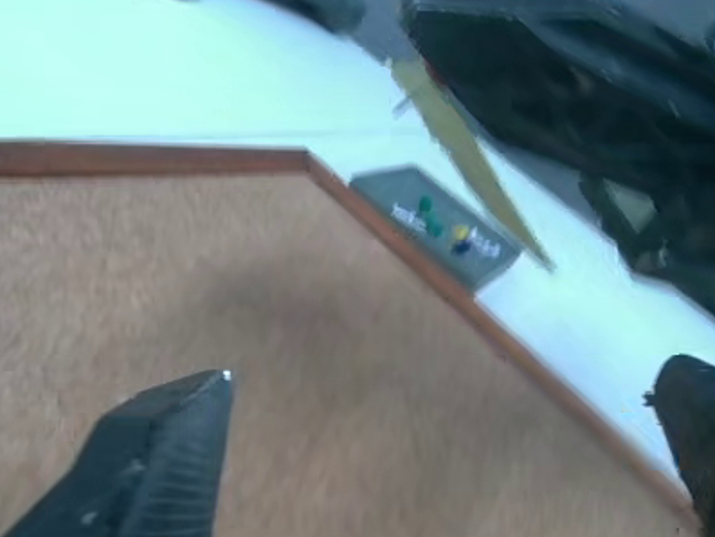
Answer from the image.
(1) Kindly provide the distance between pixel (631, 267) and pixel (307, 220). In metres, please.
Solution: 0.175 m
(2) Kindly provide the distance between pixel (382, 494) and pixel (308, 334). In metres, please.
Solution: 0.068 m
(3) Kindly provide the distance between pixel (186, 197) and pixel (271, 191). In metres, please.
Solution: 0.053 m
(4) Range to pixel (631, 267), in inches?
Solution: 6.7 in
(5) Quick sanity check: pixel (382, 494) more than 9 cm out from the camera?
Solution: yes
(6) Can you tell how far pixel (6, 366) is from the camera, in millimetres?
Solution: 171 mm
